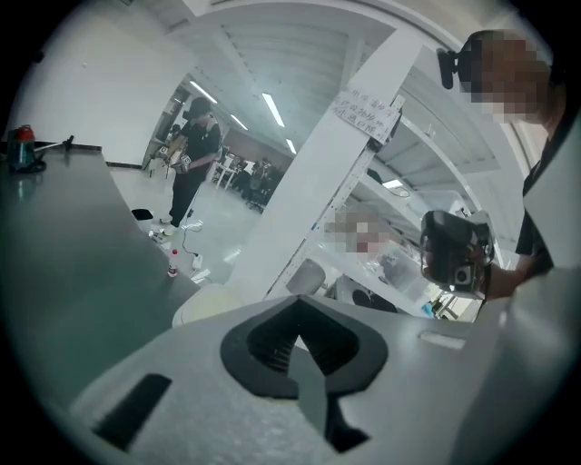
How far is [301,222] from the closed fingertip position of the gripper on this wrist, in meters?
0.486

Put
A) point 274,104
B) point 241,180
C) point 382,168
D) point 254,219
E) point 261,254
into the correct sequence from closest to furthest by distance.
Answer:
point 261,254
point 382,168
point 274,104
point 254,219
point 241,180

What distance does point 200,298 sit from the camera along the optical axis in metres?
0.437

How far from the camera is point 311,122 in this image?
111.62 inches

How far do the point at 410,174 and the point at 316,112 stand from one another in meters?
2.557

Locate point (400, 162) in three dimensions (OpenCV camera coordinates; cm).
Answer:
(85.0, -54.4, 85.4)

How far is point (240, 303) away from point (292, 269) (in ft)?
1.057

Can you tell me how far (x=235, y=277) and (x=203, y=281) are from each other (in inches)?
33.62

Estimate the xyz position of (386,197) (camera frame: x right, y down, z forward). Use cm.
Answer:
(45.5, -16.3, 58.8)

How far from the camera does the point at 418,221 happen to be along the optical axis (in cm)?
57.6

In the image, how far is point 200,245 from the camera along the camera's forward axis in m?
1.636

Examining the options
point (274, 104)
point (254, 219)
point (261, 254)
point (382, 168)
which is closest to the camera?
point (261, 254)

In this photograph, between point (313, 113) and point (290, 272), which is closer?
point (290, 272)

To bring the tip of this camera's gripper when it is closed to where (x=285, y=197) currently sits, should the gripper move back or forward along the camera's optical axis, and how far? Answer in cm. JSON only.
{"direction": "forward", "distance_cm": 45.5}

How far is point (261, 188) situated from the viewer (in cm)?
467.1

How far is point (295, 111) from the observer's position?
2681 mm

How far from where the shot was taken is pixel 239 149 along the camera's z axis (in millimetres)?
4514

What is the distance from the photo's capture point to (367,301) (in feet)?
2.650

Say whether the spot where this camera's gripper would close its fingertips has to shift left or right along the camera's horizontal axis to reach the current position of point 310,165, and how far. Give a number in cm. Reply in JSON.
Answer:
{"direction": "right", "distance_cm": 6.4}

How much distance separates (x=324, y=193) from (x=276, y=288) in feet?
1.916

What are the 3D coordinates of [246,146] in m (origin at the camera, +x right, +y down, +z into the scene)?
(-1.747, -3.144, 4.505)

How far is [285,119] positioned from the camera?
10.847 ft

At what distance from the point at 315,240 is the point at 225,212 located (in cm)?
281.8

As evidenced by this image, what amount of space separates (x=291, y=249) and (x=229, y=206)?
322.4 centimetres

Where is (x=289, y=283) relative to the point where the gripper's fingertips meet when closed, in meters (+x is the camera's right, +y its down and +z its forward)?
(-0.037, 0.317, 0.808)

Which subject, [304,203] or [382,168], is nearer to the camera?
[304,203]

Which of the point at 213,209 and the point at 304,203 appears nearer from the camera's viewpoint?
the point at 304,203
